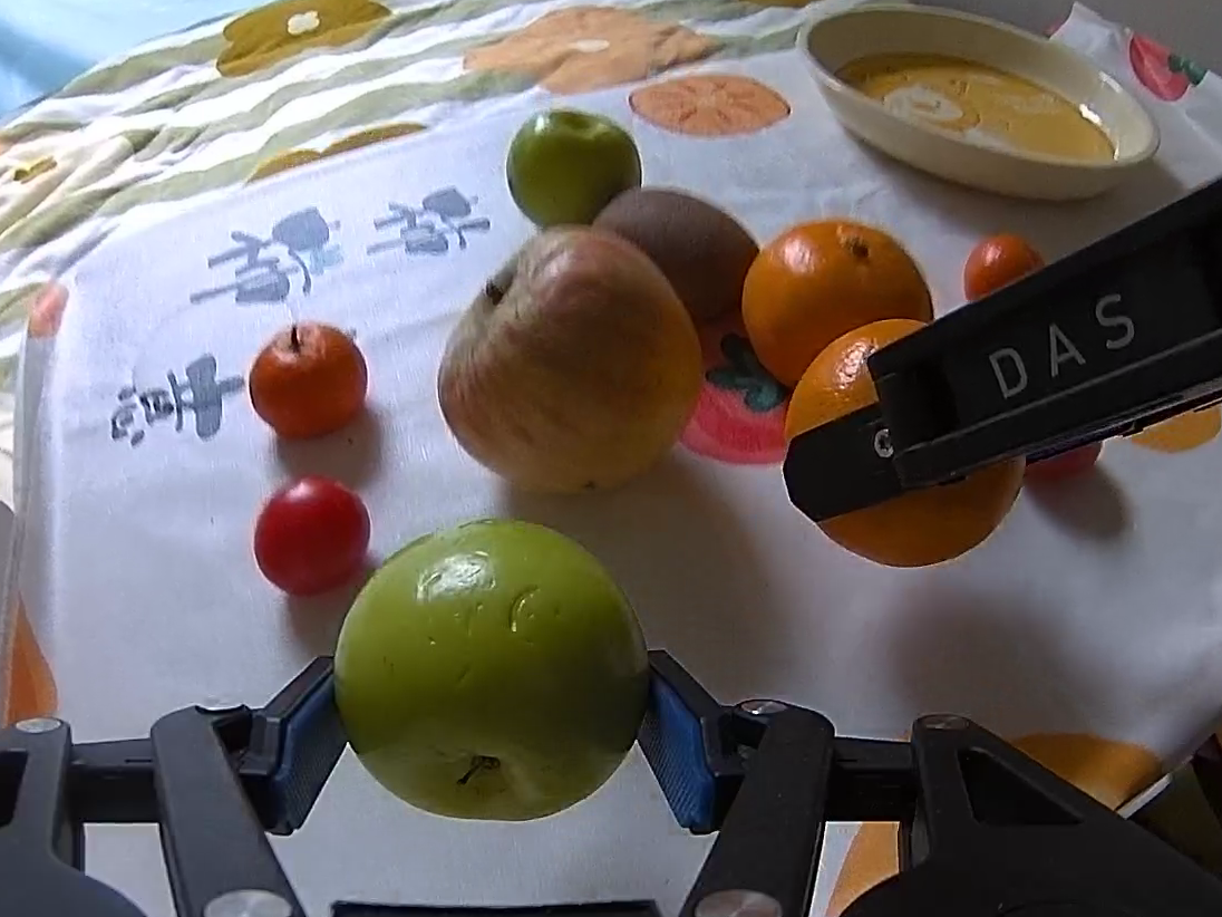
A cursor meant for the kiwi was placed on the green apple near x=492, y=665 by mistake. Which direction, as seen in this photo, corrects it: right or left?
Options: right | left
right
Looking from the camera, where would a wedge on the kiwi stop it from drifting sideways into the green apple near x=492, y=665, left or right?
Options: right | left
left
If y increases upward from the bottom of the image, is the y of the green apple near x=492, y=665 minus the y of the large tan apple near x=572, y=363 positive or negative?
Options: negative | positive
negative
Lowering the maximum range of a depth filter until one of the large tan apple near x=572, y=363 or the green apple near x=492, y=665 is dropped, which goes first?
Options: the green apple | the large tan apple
the large tan apple
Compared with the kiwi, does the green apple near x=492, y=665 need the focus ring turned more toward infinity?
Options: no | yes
no
